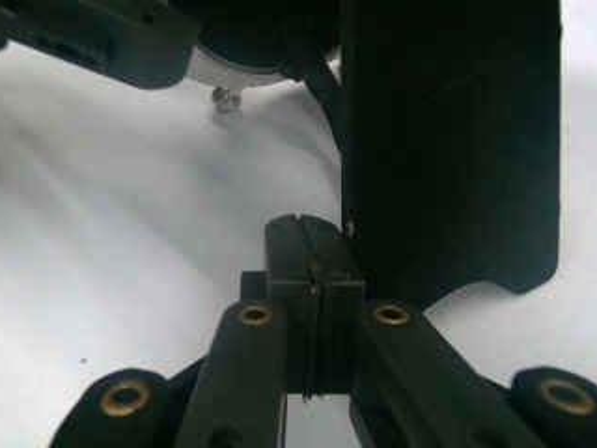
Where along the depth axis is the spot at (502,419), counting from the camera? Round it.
~2 inches.
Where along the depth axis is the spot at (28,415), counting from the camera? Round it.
~4 inches.
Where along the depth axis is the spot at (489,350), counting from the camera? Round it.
~5 inches.
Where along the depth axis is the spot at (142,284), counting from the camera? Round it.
~5 inches.
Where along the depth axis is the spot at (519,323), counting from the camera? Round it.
~5 inches.
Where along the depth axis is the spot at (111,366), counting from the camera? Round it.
~4 inches.
